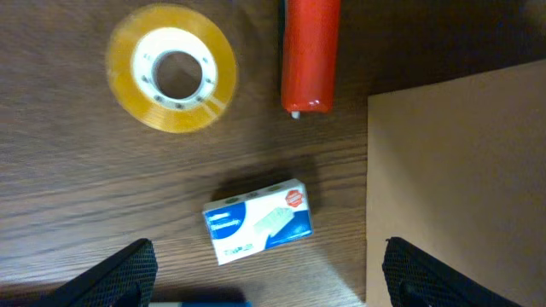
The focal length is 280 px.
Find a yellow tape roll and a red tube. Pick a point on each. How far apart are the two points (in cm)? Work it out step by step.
Yellow tape roll: at (165, 29), depth ≈ 12.1 cm
Red tube: at (310, 45), depth ≈ 11.9 cm
Difference across the image ≈ 6.3 cm
Depth difference = 12.1 − 11.9 = 0.2 cm
Distance = √(difference across the image² + depth difference²) = √(6.3² + 0.2²) = 6.3 cm
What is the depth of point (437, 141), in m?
0.112
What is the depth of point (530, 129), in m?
0.078
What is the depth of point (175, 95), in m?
0.142
